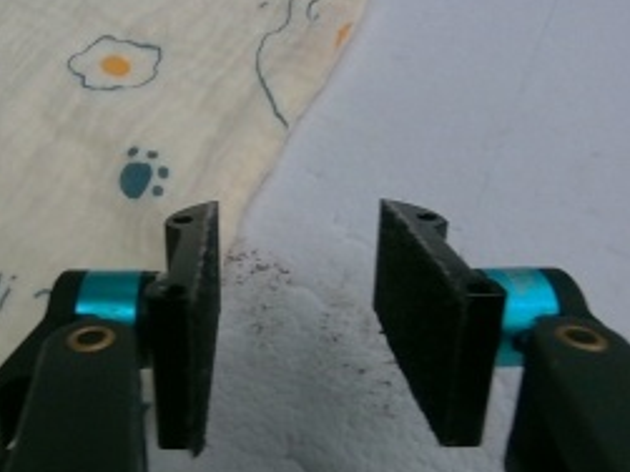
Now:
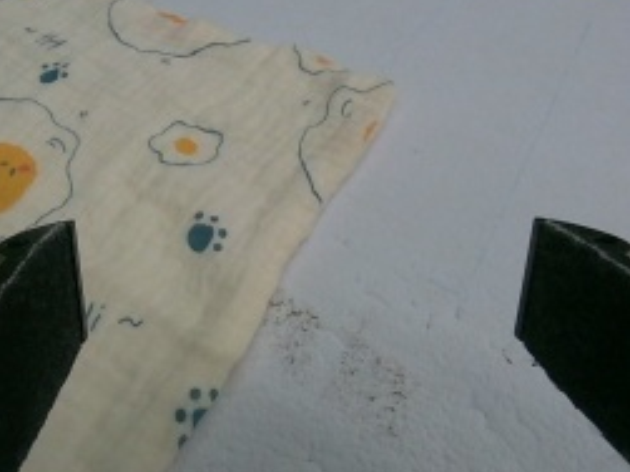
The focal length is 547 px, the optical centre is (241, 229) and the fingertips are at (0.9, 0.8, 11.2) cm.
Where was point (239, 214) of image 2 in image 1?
[184, 147]
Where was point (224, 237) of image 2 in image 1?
[166, 177]
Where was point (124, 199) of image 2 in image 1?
[39, 137]
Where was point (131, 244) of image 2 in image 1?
[49, 194]
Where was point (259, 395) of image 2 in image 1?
[220, 377]
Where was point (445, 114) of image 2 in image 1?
[432, 10]
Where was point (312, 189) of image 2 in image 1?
[274, 110]
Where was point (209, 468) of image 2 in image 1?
out of view
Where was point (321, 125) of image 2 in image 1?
[283, 30]
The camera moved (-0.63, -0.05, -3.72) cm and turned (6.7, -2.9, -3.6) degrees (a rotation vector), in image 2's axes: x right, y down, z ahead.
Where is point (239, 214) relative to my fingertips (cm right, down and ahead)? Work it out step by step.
Match in image 1: (184, 147)
Lens distortion: small
Without the rotation = (184, 147) rotated by (-6.7, 2.9, 3.6) degrees = (216, 209)
Shift in x = 216 - 239 = -23 px
Pixels from centre = 216 - 241 = -25 px
Depth = (focal length * move right - pixels from centre * move ahead) / shift = (547 * (-0.63) - (-25) * (-3.72)) / (-23) = (-344.61 - 93) / (-23) = -437.61 / (-23) = 19.0 cm
Right of the camera = (x - centre x) * depth / focal length = (239 - 241) * 19.0 / 547 = -0.1 cm
Down from the camera = (y - centre y) * depth / focal length = (214 - 229) * 19.0 / 547 = -0.5 cm
From the fingertips = (right, down, depth) - fingertips = (-0.1, -0.5, 19.0) - (0.9, 0.8, 11.2) = (-1.0, -1.3, 7.8) cm
Between the fingers? no
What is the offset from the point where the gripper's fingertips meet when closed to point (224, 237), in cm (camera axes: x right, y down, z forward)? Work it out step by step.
Match in image 1: (166, 177)
Lens distortion: small
Without the rotation = (166, 177) rotated by (-6.7, 2.9, 3.6) degrees = (196, 238)
Shift in x = 196 - 224 = -28 px
Pixels from centre = 196 - 241 = -45 px
Depth = (focal length * move right - pixels from centre * move ahead) / shift = (547 * (-0.63) - (-45) * (-3.72)) / (-28) = (-344.61 - 167.4) / (-28) = -512.01 / (-28) = 18.3 cm
Right of the camera = (x - centre x) * depth / focal length = (224 - 241) * 18.3 / 547 = -0.6 cm
Down from the camera = (y - centre y) * depth / focal length = (237 - 229) * 18.3 / 547 = 0.3 cm
From the fingertips = (right, down, depth) - fingertips = (-0.6, 0.3, 18.3) - (0.9, 0.8, 11.2) = (-1.5, -0.5, 7.1) cm
Between the fingers? no
